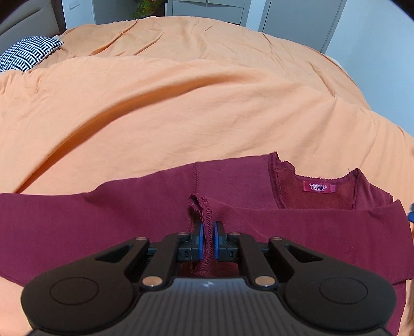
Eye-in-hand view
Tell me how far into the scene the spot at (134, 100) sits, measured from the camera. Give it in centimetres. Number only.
29.8
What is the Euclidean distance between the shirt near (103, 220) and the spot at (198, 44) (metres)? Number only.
0.826
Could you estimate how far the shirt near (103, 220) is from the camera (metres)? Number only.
0.166
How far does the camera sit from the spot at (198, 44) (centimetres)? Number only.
69.7
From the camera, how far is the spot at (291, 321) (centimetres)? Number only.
4.1
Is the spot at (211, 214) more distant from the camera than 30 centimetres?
No.
